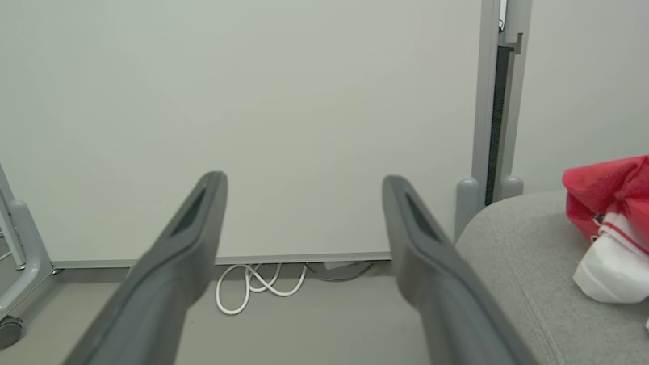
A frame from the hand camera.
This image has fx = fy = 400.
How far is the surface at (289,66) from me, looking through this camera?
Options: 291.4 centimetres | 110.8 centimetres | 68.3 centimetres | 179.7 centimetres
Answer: 68.3 centimetres
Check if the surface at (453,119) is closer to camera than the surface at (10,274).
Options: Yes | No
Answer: Yes
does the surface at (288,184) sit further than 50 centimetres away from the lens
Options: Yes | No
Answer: Yes
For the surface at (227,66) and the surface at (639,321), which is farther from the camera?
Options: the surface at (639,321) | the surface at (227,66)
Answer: the surface at (227,66)
